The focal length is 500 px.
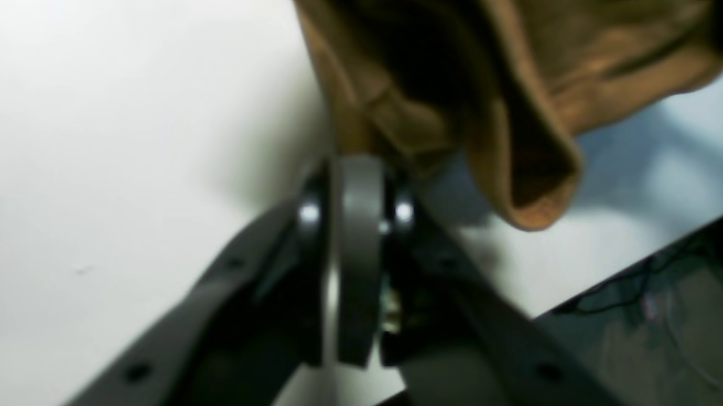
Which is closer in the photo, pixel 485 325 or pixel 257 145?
pixel 485 325

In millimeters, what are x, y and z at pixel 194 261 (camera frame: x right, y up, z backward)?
(-46, -16, -136)

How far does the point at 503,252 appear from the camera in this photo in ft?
0.649

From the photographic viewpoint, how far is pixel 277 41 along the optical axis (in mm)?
155

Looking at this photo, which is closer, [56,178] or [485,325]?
[485,325]

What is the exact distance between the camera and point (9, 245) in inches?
4.58

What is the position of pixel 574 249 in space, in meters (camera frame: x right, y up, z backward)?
(0.091, -0.020, -0.215)

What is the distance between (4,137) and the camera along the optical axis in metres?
0.119

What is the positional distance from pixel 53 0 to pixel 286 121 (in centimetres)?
6.8

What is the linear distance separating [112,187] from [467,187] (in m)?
0.123

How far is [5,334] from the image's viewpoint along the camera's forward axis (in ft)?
0.375

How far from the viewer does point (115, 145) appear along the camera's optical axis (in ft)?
0.427

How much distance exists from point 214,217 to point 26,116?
0.052m

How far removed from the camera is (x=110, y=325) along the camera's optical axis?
125 millimetres

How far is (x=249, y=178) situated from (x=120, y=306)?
1.94 inches

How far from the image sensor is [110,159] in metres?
0.129

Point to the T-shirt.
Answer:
[513, 22]
